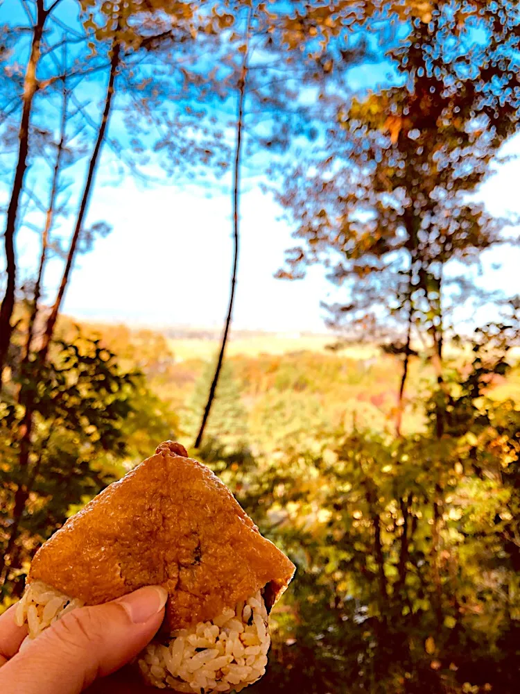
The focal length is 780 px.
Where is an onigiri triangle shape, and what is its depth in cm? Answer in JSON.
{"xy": [165, 543], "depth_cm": 26.4}
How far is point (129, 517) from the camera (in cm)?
26.3
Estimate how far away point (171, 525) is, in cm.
26.5
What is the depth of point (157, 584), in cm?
26.2
